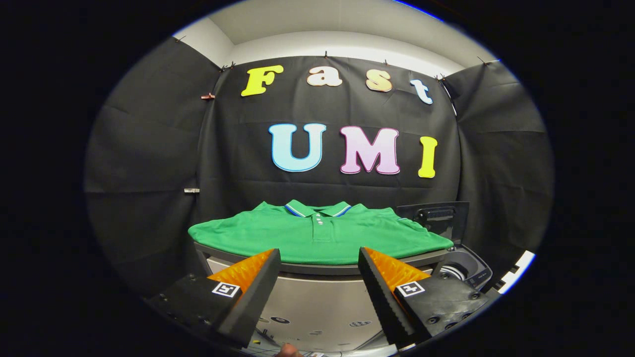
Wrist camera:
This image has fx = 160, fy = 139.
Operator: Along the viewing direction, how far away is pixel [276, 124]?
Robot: roughly 878 millimetres
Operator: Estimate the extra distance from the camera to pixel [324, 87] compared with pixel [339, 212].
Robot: roughly 474 millimetres
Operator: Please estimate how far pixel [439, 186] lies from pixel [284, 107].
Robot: roughly 1179 millimetres
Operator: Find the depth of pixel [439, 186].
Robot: roughly 899 millimetres
